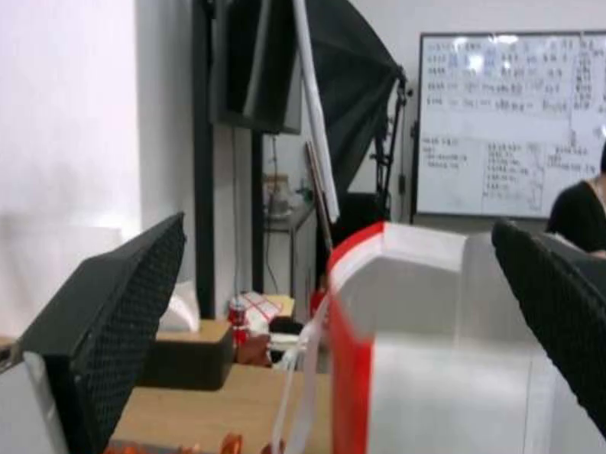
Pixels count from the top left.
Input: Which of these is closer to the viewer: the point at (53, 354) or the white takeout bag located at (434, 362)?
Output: It's the point at (53, 354).
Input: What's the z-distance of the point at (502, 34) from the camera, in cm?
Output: I'd say 233.7 cm.
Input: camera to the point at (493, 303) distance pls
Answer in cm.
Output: 42.9 cm from the camera.
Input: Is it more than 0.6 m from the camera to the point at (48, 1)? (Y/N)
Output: Y
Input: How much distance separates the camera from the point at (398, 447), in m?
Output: Estimated at 0.197 m.
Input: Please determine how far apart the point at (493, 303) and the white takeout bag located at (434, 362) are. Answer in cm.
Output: It's about 28.5 cm.
